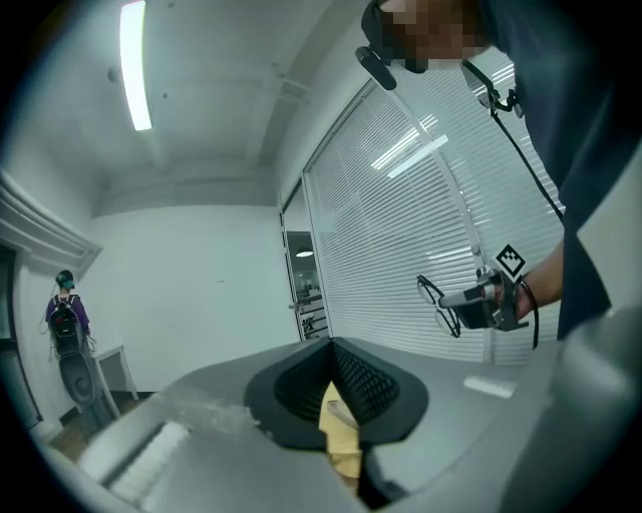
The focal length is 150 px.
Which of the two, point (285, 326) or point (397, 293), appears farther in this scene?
point (285, 326)

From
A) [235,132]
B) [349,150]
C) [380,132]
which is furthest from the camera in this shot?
[235,132]

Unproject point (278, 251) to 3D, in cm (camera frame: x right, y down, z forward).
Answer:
(-65.8, -7.2, 218.8)

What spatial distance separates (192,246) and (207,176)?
116.4 cm

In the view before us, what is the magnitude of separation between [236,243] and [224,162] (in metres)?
1.498

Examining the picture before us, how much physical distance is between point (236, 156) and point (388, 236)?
9.049 feet

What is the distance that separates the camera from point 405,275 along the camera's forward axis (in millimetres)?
687

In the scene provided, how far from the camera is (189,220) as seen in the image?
64.37 inches

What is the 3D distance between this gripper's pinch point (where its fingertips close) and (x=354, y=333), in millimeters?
1065

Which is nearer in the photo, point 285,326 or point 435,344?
point 435,344

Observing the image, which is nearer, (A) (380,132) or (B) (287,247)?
(A) (380,132)

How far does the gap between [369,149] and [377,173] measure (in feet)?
0.596

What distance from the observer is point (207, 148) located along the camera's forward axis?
5.600 feet

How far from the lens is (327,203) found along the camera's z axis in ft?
3.942

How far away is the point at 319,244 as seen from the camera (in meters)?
1.341

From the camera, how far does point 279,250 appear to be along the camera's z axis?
219.7cm

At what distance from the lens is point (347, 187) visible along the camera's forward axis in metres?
0.990

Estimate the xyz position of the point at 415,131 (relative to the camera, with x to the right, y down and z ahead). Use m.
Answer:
(0.440, -0.595, 0.528)

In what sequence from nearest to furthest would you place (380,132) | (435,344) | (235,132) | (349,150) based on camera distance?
(435,344) < (380,132) < (349,150) < (235,132)

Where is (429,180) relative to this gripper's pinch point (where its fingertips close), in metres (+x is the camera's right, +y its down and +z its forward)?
(0.455, -0.384, 0.426)

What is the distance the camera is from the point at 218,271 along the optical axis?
5.634 feet

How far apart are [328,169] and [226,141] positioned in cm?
192.1

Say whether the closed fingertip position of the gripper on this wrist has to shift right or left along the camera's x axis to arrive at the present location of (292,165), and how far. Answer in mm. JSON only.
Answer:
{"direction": "left", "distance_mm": 384}

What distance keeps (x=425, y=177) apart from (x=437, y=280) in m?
0.450

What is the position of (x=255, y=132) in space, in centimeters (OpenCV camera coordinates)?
(-94.5, -174.3, 166.5)

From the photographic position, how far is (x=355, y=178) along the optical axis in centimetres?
91.8

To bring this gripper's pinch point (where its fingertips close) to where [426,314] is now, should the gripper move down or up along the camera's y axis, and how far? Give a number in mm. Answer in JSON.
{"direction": "down", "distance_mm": 211}
